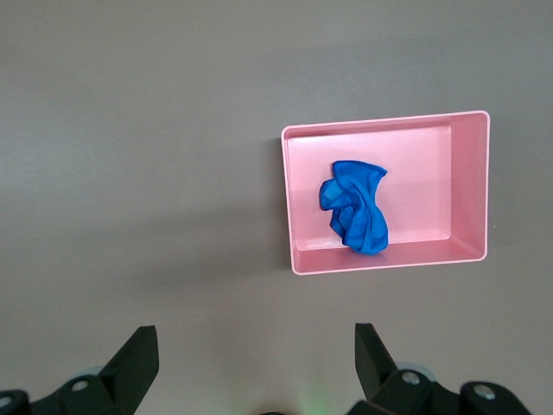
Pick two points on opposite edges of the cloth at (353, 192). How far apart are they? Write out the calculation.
Real span ~ 16.0 cm
Opposite edges: (353, 161), (353, 250)
Apparent span = 250 - 161 = 89 px
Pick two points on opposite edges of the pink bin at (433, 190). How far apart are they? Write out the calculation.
Real span ~ 33.7 cm
Opposite edges: (287, 201), (488, 185)
Apparent span = sqrt((488 - 287)**2 + (201 - 185)**2) = 202 px
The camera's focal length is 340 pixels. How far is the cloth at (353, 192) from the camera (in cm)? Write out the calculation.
Depth = focal length * real span / apparent span = 340 * 16.0 / 89 = 61.1 cm
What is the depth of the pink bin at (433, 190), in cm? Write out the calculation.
Depth = focal length * real span / apparent span = 340 * 33.7 / 202 = 56.7 cm
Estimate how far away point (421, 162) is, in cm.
61.5
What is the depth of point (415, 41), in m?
0.580
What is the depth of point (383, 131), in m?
0.607
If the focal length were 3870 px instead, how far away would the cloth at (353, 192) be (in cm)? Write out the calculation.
Depth = focal length * real span / apparent span = 3870 * 16.0 / 89 = 695.7 cm
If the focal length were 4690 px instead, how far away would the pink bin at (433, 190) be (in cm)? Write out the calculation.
Depth = focal length * real span / apparent span = 4690 * 33.7 / 202 = 782.4 cm
